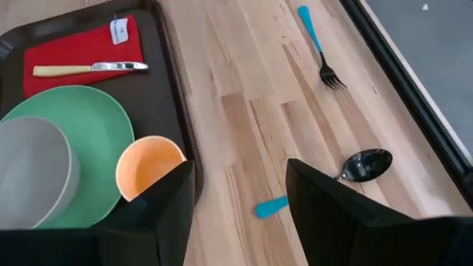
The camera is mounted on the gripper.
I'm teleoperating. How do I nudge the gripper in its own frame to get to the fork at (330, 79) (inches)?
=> 7.1 in right, 1.2 in down, 13.7 in forward.
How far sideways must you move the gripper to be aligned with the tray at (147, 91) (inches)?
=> 5.1 in left.
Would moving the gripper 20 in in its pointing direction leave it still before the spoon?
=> No.
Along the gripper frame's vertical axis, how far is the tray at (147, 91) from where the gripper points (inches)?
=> 2.2 in down.
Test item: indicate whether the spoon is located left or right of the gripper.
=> Right.
